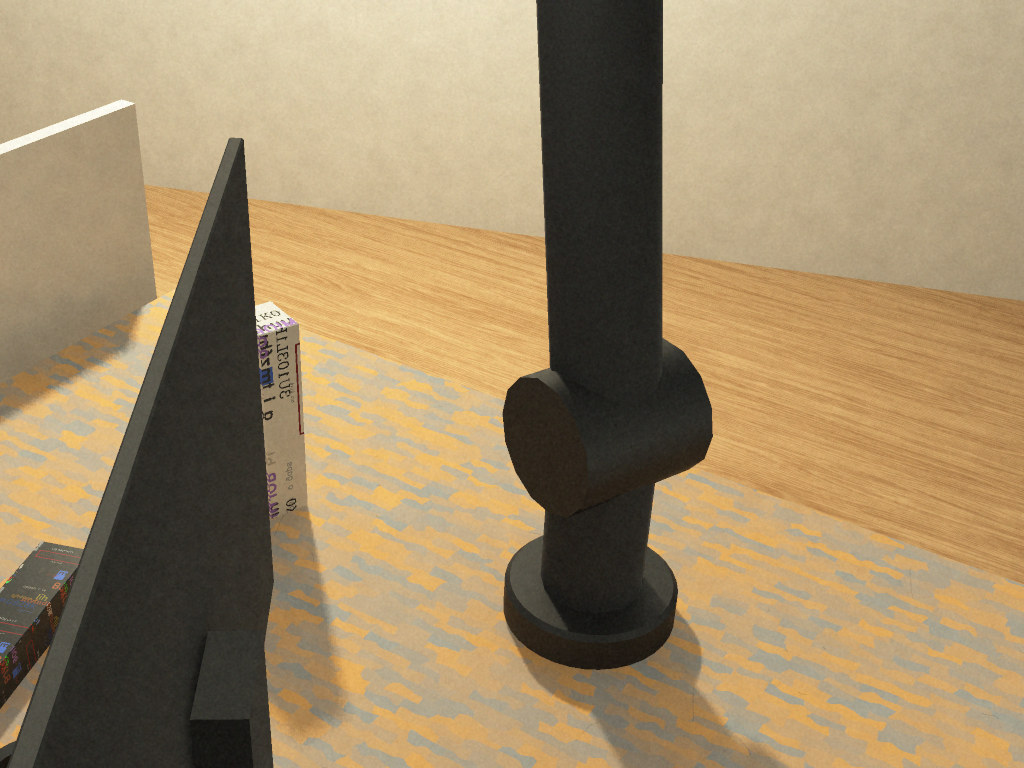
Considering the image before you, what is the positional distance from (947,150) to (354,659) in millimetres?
2399

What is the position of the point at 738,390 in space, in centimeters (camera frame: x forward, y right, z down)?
(271.0, 47.2, 1.4)

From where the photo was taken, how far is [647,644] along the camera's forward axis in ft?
3.228

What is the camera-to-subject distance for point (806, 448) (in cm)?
253.7

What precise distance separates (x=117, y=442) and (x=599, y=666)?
0.517 m

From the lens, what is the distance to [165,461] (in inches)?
19.83

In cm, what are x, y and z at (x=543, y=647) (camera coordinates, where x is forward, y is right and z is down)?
(98.2, 2.4, 19.9)

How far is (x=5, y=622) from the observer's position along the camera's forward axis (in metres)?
0.951

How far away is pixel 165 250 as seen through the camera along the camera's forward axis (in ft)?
10.321

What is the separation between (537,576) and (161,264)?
2.273 metres

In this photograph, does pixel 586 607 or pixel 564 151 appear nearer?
pixel 564 151

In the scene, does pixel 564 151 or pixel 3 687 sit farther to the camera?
pixel 3 687

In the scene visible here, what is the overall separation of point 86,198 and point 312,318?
1.508 meters

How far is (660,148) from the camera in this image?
84.9 centimetres

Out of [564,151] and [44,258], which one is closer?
[564,151]

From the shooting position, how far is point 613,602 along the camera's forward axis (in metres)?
0.985

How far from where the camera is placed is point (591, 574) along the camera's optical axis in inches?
38.11
